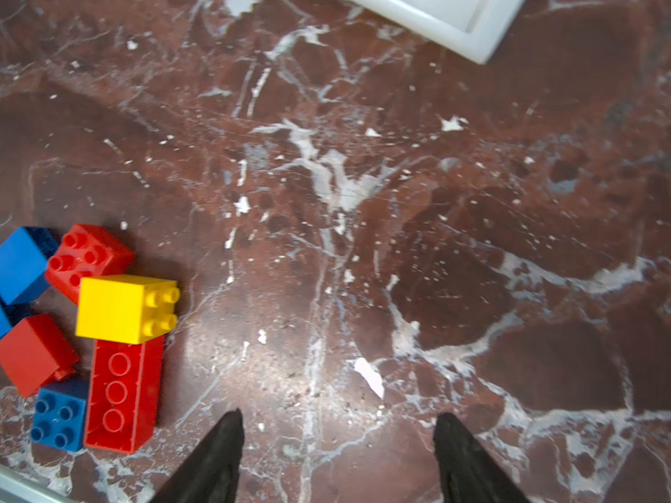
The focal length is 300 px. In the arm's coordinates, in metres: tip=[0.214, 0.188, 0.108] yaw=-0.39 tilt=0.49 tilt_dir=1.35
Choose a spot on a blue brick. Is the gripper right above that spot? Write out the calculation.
Blue brick: at (15, 266)
Going straight down, the gripper lands at: (346, 338)
Offset right in the picture ≈ -0.212 m
Offset up in the picture ≈ 0.043 m
Picture right, in the arm's axes = (cos(yaw), sin(yaw)) = (cos(-0.39), sin(-0.39)) = (0.925, -0.380)
Picture up, in the arm's axes = (-sin(yaw), cos(yaw)) = (0.380, 0.925)
Move = offset right × picture right + offset up × picture up = -0.212 × (0.925, -0.380) + 0.043 × (0.380, 0.925) = (-0.180, 0.120) m
Target = tip + move = (0.214, 0.188) + (-0.180, 0.120) = (0.034, 0.308) m
Length of the move = √((-0.180)² + 0.120²) = 0.216 m
Lined up (within 0.02 m)? 0.216 ≥ 0.02, so no
